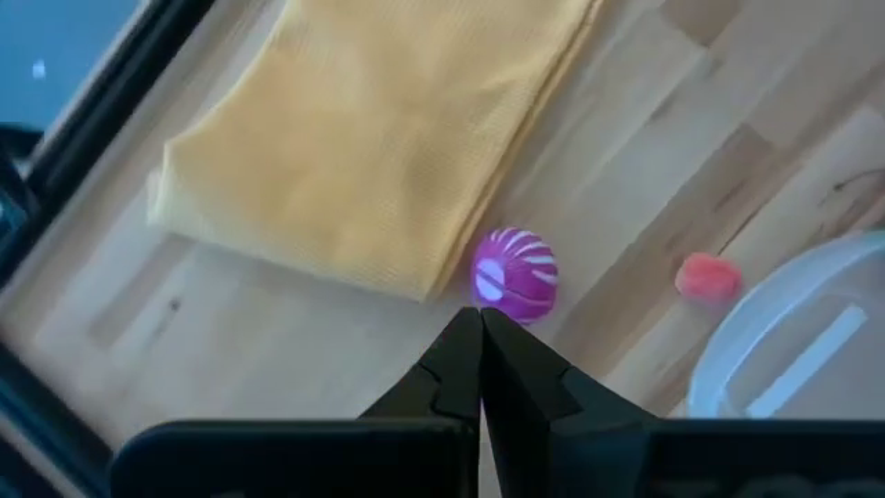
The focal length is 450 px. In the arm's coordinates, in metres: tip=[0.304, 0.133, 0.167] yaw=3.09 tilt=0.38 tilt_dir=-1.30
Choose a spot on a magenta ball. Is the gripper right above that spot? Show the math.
Magenta ball: at (515, 271)
Spot straight below the gripper: (497, 291)
Gap right in the image ≈ 0.009 m
Gap up in the image ≈ 0.011 m
Image right, in the arm's axes = (cos(yaw), sin(yaw)) = (cos(3.09), sin(3.09)) = (-0.999, 0.052)
Image up, in the arm's axes = (-sin(yaw), cos(yaw)) = (-0.052, -0.999)
Move = gap right × image right + gap up × image up = 0.009 × (-0.999, 0.052) + 0.011 × (-0.052, -0.999) = (-0.010, -0.011) m
New position = tip + move = (0.304, 0.133) + (-0.010, -0.011) = (0.294, 0.122) m
Distance to move = √((-0.010)² + (-0.011)²) = 0.015 m
Lined up (within 0.02 m)? 0.015 < 0.02, so yes
